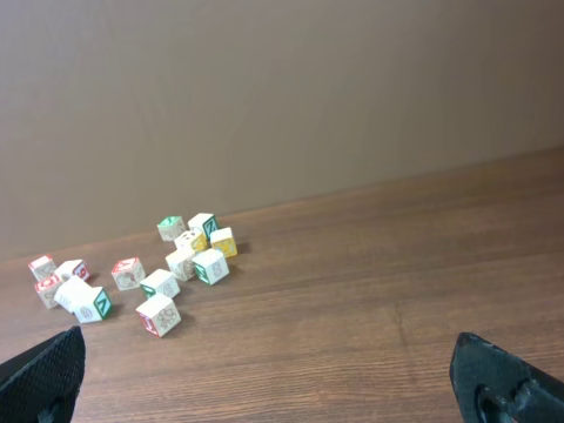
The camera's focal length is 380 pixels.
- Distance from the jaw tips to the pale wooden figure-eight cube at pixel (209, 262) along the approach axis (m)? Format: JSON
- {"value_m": 0.321}
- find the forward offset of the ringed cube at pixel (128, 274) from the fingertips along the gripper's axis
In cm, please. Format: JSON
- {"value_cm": 34.4}
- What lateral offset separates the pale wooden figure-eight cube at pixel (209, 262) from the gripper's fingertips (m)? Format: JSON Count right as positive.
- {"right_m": -0.072}
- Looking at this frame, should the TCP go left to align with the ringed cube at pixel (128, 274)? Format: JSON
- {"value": true}
